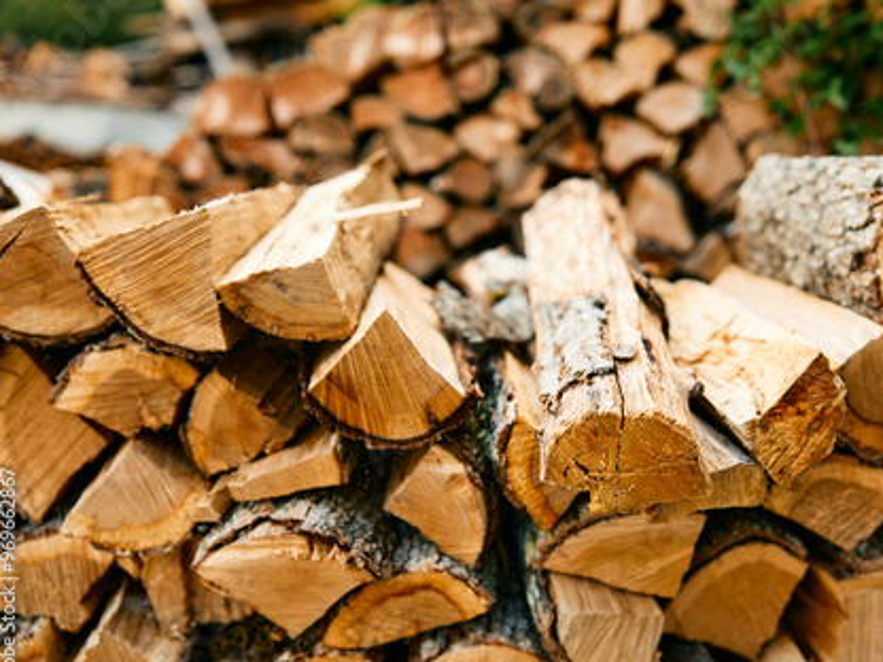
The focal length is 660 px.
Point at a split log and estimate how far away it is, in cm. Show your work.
Location: (606, 359)
Edges: (563, 185), (639, 503)
Size in the image = √((639 − 563)² + (503 − 185)²) = 327 px
Real size ≈ 26.6 cm
Depth = focal length × real size / size in the image = 660 × 26.6 / 327 = 53.7 cm
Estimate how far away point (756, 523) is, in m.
0.665
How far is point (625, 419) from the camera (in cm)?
48.9
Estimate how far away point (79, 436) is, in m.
0.667
